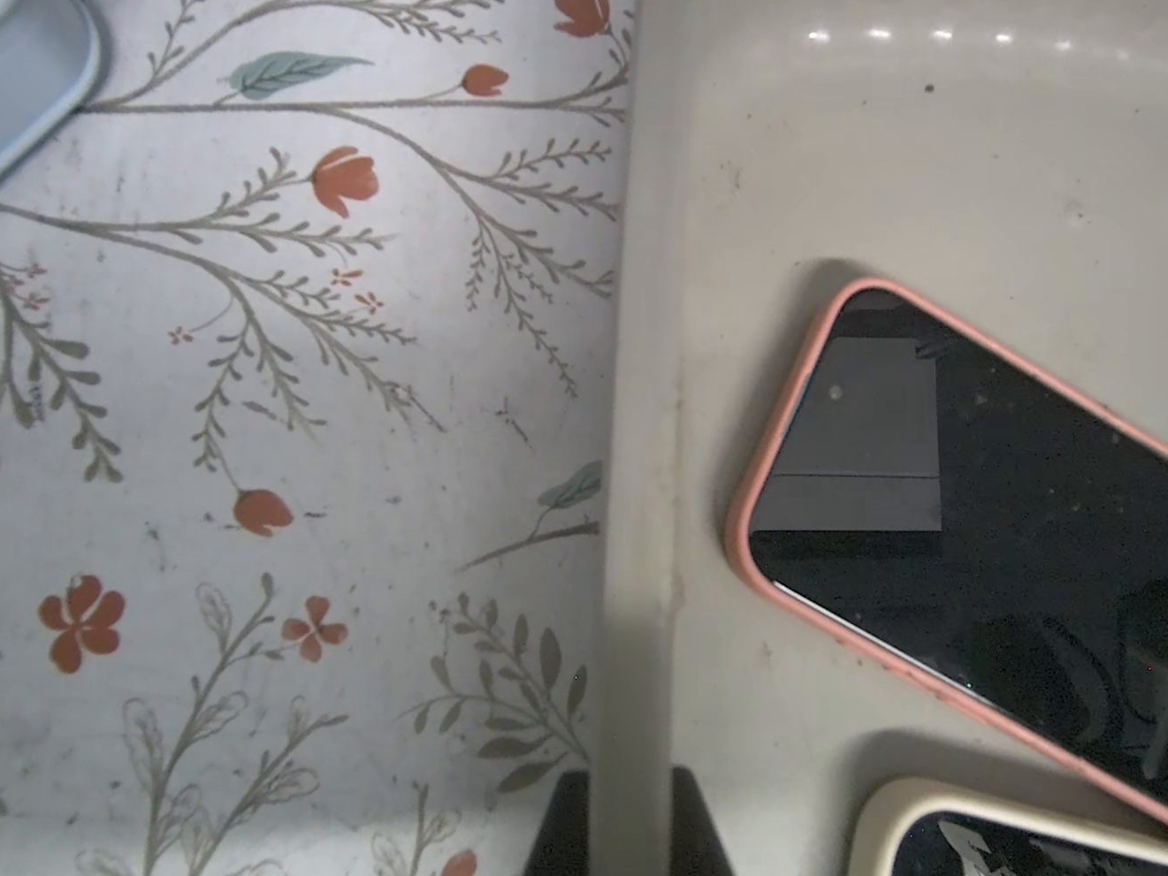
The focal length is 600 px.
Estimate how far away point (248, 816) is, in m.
0.121
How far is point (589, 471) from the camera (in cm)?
13.8
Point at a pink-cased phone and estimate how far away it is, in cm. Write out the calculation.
Position in the image: (751, 487)
Edges: (980, 721), (1150, 435)
Span in the image = √((1150 − 980)² + (721 − 435)²) = 333 px
Actual span ≈ 6.9 cm
Distance = focal length × actual span / span in the image = 600 × 6.9 / 333 = 12.4 cm
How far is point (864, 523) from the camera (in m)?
0.124
